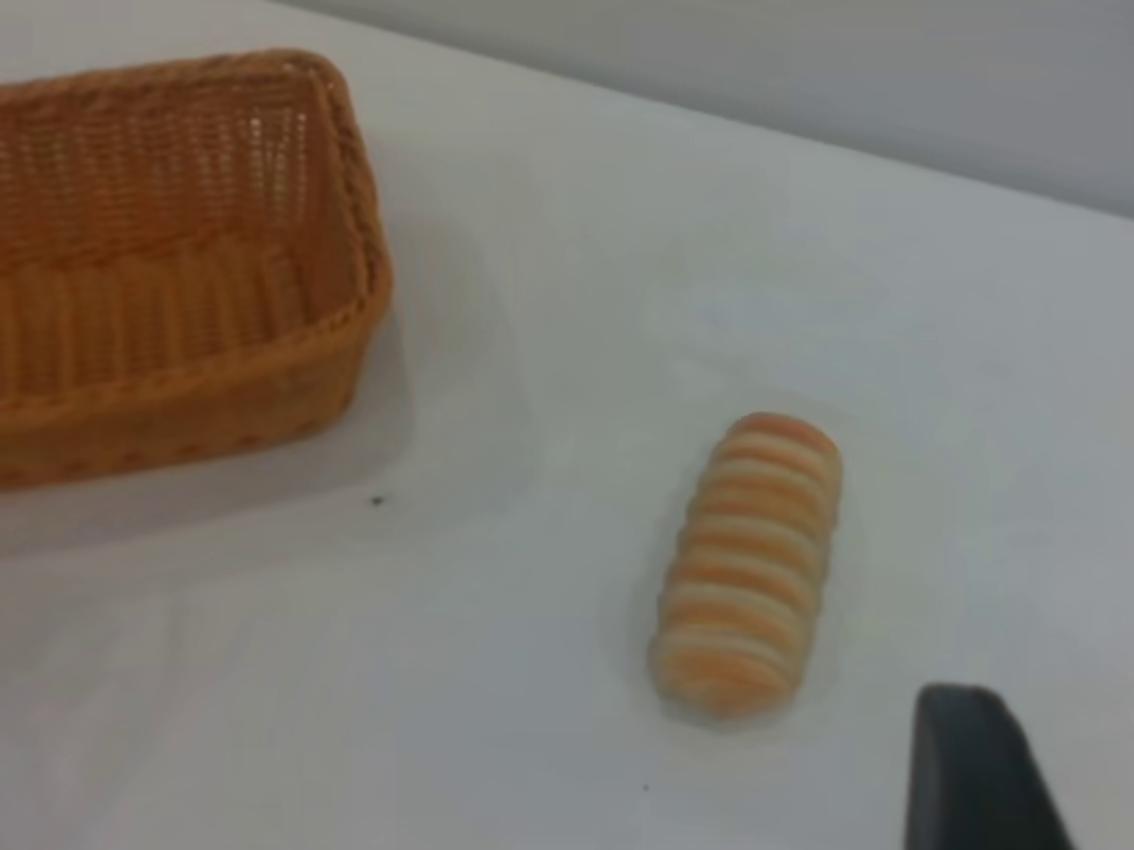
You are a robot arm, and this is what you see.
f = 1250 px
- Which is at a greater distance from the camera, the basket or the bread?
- The basket.
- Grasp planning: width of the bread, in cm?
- ~6.3 centimetres.
